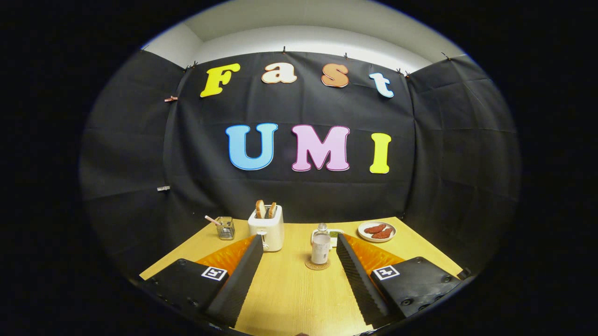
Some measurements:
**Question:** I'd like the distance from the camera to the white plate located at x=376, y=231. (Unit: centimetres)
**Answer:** Approximately 64.5 cm

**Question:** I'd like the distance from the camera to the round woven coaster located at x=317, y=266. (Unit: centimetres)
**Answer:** Approximately 43.8 cm

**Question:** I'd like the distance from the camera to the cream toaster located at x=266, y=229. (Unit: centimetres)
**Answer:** Approximately 49.8 cm

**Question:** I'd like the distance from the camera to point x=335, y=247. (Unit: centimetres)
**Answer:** Approximately 57.2 cm

